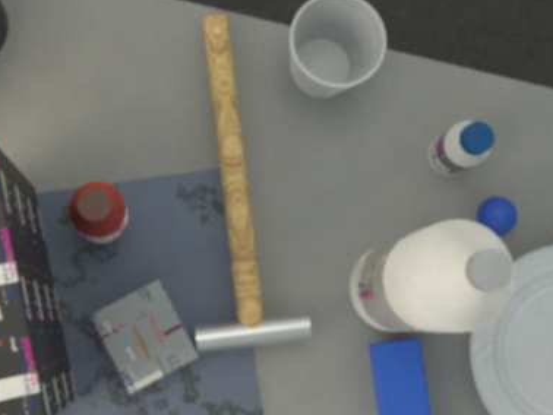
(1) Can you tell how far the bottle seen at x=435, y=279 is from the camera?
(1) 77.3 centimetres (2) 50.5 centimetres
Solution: (1)
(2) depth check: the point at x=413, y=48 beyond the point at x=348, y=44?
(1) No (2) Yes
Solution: (2)
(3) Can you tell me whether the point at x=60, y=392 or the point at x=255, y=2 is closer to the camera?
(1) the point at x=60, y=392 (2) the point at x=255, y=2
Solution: (1)
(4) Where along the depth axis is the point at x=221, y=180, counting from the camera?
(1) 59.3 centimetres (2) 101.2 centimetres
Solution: (2)
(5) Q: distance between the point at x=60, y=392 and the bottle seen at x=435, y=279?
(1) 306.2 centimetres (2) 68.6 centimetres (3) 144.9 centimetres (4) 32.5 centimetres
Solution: (4)
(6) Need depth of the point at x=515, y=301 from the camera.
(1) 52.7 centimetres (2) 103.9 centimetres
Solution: (2)
